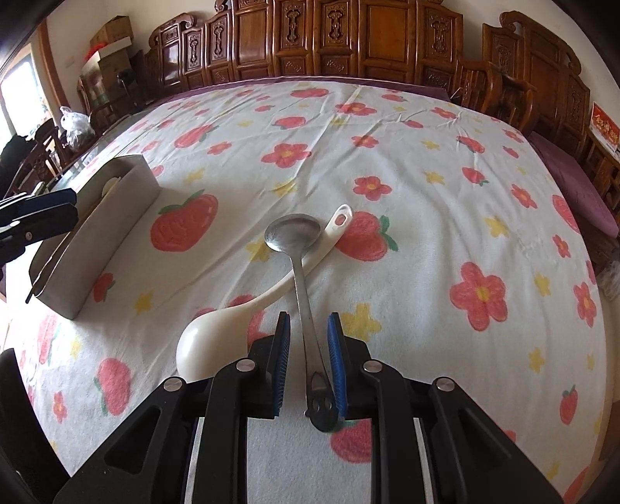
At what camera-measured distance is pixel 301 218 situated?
0.608 ft

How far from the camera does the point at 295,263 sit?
0.538ft

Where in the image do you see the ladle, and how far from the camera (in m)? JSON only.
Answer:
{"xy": [236, 316], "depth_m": 0.132}

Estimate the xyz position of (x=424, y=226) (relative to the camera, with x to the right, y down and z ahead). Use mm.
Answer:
(98, -29, 182)

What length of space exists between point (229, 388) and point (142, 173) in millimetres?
259

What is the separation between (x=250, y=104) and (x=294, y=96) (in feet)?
0.297

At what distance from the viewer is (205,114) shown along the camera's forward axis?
0.400m

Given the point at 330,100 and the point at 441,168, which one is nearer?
the point at 441,168

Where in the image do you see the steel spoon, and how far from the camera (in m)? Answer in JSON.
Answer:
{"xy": [300, 271], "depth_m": 0.160}

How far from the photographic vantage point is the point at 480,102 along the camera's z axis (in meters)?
0.426

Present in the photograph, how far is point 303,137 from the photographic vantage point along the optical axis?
279 millimetres

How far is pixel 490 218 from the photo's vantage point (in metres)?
0.184

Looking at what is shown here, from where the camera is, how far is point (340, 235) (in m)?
0.175

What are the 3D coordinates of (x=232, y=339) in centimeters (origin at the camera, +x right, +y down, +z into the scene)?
(-4.2, 4.3, 12.3)

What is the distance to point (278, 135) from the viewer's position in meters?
0.289

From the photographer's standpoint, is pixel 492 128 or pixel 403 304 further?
pixel 492 128

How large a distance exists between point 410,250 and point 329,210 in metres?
0.075

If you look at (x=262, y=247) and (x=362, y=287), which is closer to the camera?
(x=362, y=287)

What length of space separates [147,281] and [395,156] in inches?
11.32
